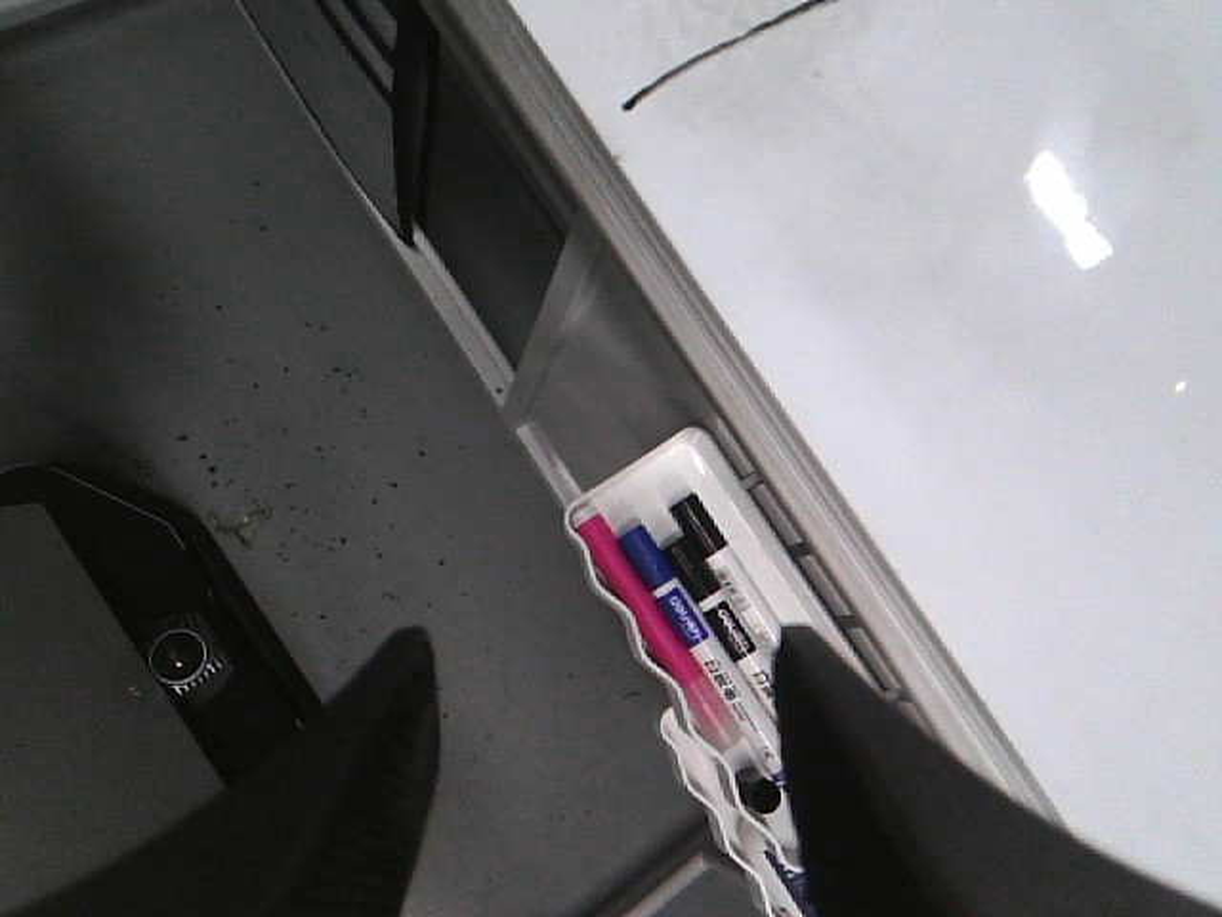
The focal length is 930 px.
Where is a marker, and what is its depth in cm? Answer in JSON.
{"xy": [715, 721], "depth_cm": 44.3}
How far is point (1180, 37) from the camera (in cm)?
23.6
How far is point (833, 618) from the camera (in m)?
0.448
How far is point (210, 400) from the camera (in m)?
1.076
